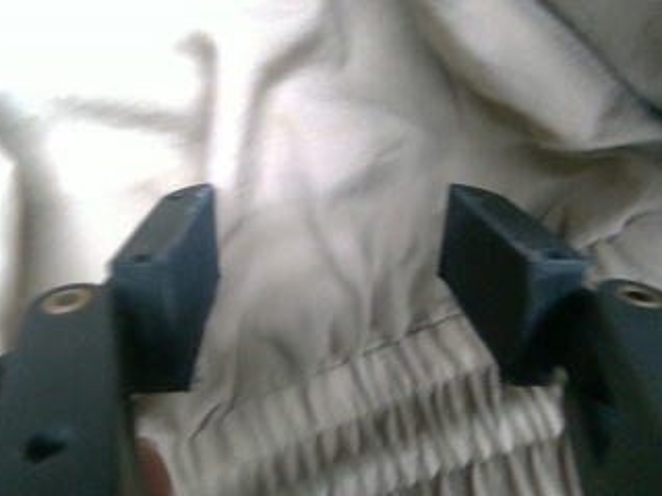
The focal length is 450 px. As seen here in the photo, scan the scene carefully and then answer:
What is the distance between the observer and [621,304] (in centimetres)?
7.4

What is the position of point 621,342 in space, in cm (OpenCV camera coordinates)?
(4.2, 1.4, 6.7)

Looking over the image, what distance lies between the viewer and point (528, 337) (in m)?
0.080

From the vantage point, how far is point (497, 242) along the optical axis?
3.45 inches

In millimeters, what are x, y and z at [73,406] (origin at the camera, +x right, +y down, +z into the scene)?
(-33, 20, 55)

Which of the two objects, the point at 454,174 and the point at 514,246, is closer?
the point at 514,246

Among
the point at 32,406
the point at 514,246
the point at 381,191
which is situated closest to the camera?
the point at 32,406

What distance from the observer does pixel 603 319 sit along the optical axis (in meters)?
0.071

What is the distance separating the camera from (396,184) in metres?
0.125

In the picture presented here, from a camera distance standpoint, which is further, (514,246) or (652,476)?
(514,246)

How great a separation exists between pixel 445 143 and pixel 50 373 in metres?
0.108

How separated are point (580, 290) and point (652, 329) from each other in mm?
11

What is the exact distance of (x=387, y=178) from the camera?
0.410ft

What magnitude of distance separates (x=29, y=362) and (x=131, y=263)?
0.82 inches

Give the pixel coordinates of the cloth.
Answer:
[336,156]

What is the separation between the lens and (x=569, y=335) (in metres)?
0.077

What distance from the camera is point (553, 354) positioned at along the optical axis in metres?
0.081

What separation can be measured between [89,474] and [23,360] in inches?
0.93
